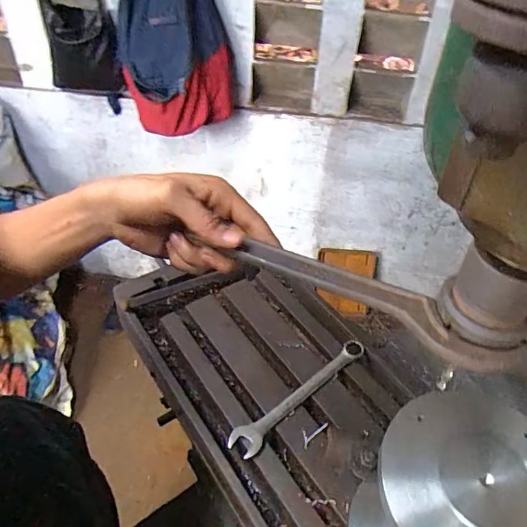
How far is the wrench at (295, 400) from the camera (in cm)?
57.9
